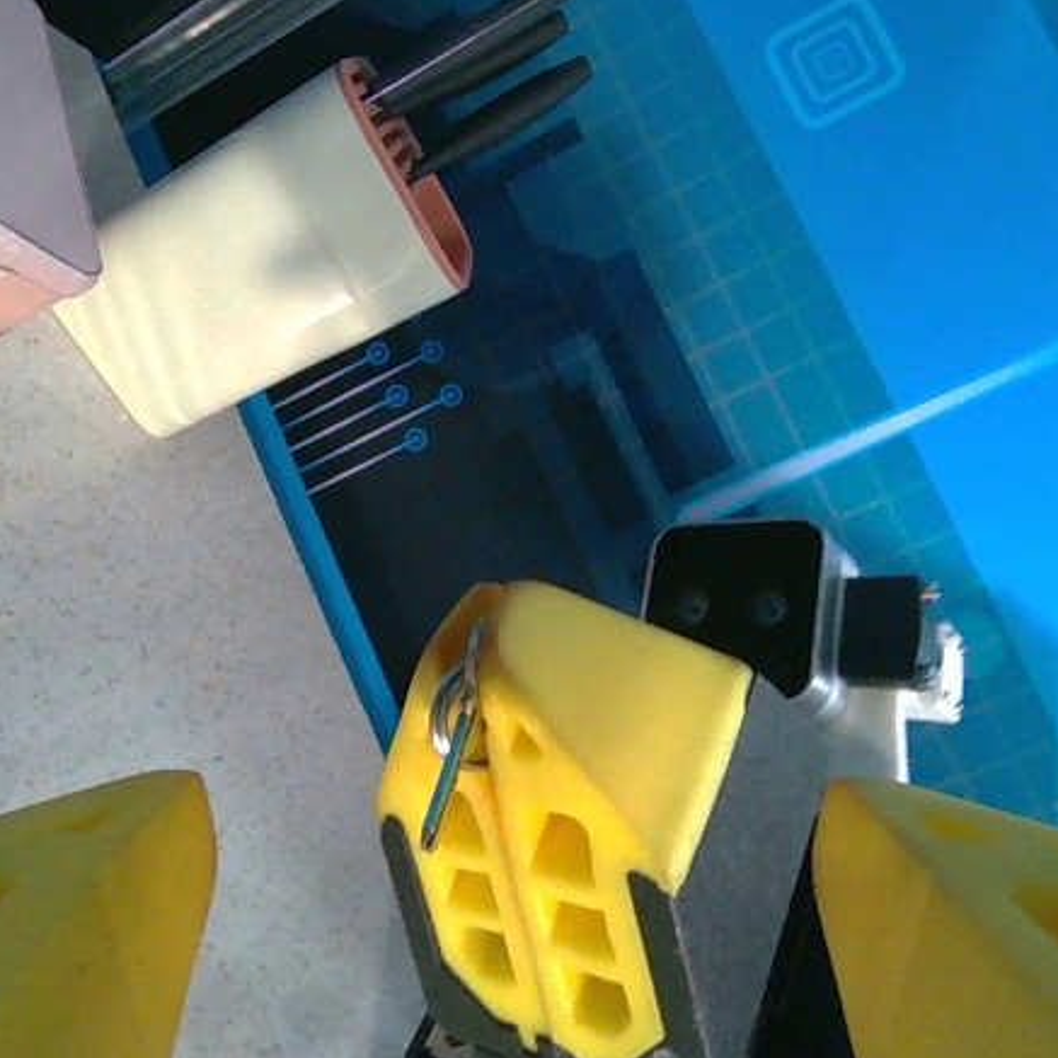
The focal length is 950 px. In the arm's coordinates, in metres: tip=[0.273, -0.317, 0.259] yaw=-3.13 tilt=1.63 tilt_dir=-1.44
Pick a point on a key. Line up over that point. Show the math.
Key: pixel (453, 744)
Going straight down, the gripper lands: left of the picture
Gap right in the picture ≈ 0.003 m
Gap up in the picture ≈ 0.025 m
Picture right, in the arm's axes = (cos(yaw), sin(yaw)) = (cos(-3.13), sin(-3.13)) = (-1.000, -0.012)
Picture up, in the arm's axes = (-sin(yaw), cos(yaw)) = (0.012, -1.000)
Move = gap right * picture right + gap up * picture up = 0.003 * (-1.000, -0.012) + 0.025 * (0.012, -1.000) = (-0.003, -0.025) m
Goal = tip + move = (0.273, -0.317) + (-0.003, -0.025) = (0.270, -0.342) m
Distance to move = sqrt((-0.003)^2 + (-0.025)^2) = 0.025 m
Lined up to begin with (within 0.02 m)? 0.025 >= 0.02, so no
